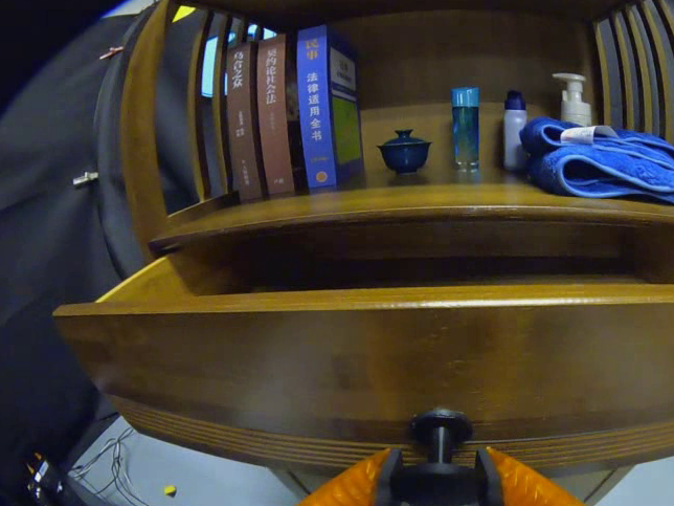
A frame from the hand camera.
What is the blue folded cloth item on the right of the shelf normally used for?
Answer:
It looks like a towel, which is normally used for drying things.
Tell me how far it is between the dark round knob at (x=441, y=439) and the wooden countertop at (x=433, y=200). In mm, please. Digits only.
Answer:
187
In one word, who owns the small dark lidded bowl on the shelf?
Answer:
Can't tell; the photo doesn't show who owns it.
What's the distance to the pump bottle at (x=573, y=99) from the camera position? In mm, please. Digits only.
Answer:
347
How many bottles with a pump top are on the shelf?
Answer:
Just one.
